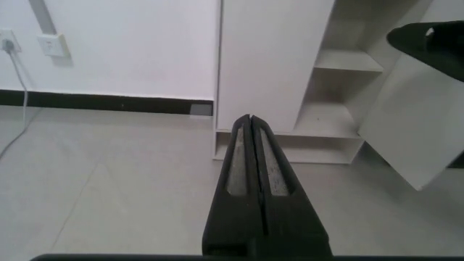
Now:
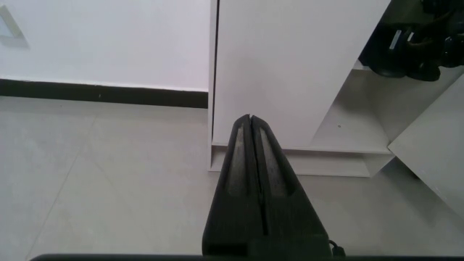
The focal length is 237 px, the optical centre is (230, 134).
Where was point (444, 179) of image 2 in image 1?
[396, 148]
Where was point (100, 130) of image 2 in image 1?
[123, 131]
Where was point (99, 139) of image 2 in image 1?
[123, 137]
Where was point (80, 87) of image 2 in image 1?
[108, 97]
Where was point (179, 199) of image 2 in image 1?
[190, 180]
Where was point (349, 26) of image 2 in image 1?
[308, 33]
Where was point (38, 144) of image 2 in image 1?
[73, 141]
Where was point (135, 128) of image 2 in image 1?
[152, 129]
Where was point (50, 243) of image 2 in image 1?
[86, 210]
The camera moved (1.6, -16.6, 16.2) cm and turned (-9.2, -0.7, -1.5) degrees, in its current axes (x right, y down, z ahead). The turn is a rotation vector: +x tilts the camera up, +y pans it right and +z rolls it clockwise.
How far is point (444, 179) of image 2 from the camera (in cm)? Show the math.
Same point in image 1: (396, 148)
Lens distortion: small
Without the rotation = (396, 148) rotated by (9.2, 0.7, 1.5) degrees = (401, 114)
Disparity in y = 114 - 179 = -65 px
Pixels from centre = 114 - 134 = -20 px
Depth = (focal length * move down - pixels from centre * move ahead) / disparity = (237 * (-16.6) - (-20) * 16.2) / (-65) = (-3934.2 - (-324)) / (-65) = -3610.2 / (-65) = 55.5 cm
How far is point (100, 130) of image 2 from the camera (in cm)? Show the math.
Same point in image 1: (123, 131)
Lens distortion: small
Without the rotation = (123, 131) rotated by (9.2, 0.7, 1.5) degrees = (125, 90)
Disparity in y = 90 - 130 = -40 px
Pixels from centre = 90 - 134 = -44 px
Depth = (focal length * move down - pixels from centre * move ahead) / disparity = (237 * (-16.6) - (-44) * 16.2) / (-40) = (-3934.2 - (-712.8)) / (-40) = -3221.4 / (-40) = 80.5 cm
